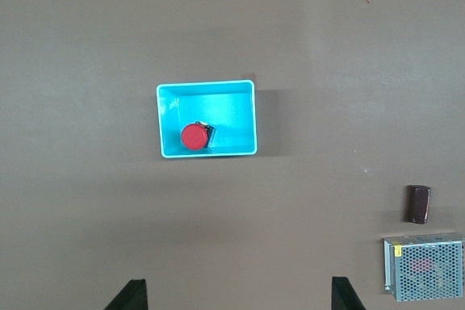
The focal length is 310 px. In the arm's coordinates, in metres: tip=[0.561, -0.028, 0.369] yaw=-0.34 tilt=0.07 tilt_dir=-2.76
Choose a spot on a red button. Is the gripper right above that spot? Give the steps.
Red button: pixel (194, 135)
Spot straight below the gripper: (266, 174)
Offset right in the picture ≈ -0.101 m
Offset up in the picture ≈ 0.072 m
Picture right, in the arm's axes = (cos(yaw), sin(yaw)) = (cos(-0.34), sin(-0.34)) = (0.943, -0.333)
Picture up, in the arm's axes = (-sin(yaw), cos(yaw)) = (0.333, 0.943)
Move = offset right · picture right + offset up · picture up = -0.101 · (0.943, -0.333) + 0.072 · (0.333, 0.943) = (-0.071, 0.102) m
Goal = tip + move = (0.561, -0.028) + (-0.071, 0.102) = (0.490, 0.074) m
Length of the move = √((-0.071)² + 0.102²) = 0.124 m
Lined up (within 0.02 m)? 0.124 ≥ 0.02, so no
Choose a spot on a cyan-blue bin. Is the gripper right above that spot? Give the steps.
Cyan-blue bin: pixel (223, 105)
Spot straight below the gripper: (266, 174)
Offset right in the picture ≈ -0.070 m
Offset up in the picture ≈ 0.120 m
Picture right, in the arm's axes = (cos(yaw), sin(yaw)) = (cos(-0.34), sin(-0.34)) = (0.943, -0.333)
Picture up, in the arm's axes = (-sin(yaw), cos(yaw)) = (0.333, 0.943)
Move = offset right · picture right + offset up · picture up = -0.070 · (0.943, -0.333) + 0.120 · (0.333, 0.943) = (-0.026, 0.136) m
Goal = tip + move = (0.561, -0.028) + (-0.026, 0.136) = (0.535, 0.108) m
Length of the move = √((-0.026)² + 0.136²) = 0.138 m
Lined up (within 0.02 m)? 0.138 ≥ 0.02, so no
